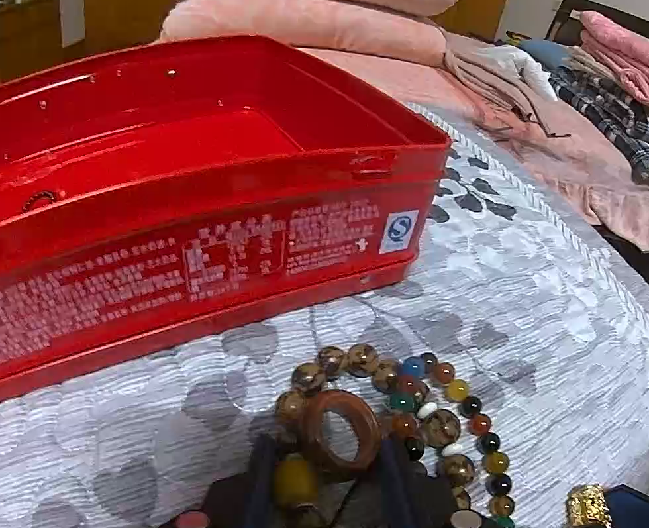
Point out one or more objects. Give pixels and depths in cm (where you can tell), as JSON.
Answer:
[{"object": "brown wooden ring", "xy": [343, 430]}, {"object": "open red tin box", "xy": [142, 234], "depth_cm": 10.6}]

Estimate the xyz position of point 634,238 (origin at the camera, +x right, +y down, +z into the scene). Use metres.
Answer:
(0.793, -0.107, 0.829)

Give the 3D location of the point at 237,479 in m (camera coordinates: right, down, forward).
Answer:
(-0.022, 0.052, 0.088)

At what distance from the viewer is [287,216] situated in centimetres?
12.8

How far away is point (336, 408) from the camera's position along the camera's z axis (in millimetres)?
123

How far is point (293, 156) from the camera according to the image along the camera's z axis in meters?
0.115

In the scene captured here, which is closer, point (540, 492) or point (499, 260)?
point (540, 492)

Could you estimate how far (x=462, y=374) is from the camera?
0.482 ft

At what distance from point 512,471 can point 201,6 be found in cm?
92.0

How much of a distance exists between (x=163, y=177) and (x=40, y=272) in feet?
0.144

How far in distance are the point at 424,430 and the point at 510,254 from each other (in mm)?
132

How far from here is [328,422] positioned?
125 millimetres

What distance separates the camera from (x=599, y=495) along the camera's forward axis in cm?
10.4

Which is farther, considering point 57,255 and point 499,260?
point 499,260

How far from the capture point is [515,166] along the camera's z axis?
1.058 feet

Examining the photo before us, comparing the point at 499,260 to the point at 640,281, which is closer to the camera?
the point at 499,260

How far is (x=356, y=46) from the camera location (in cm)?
80.3

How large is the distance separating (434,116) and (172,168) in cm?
25.9
